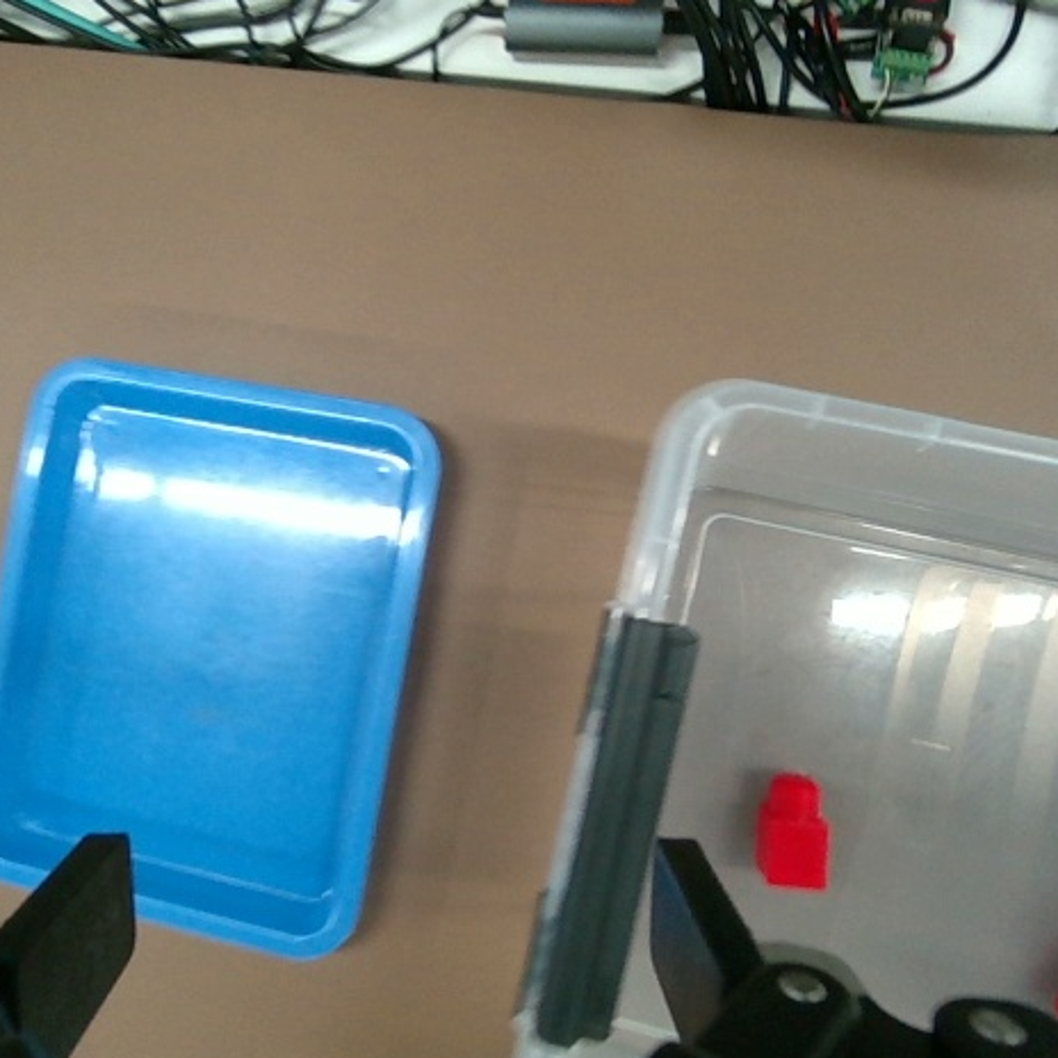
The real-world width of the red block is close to 3.8 centimetres.
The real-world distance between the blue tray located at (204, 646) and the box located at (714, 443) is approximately 34.1 centimetres.
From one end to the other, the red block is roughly 5.9 centimetres.
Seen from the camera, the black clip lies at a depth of 35.6 centimetres.
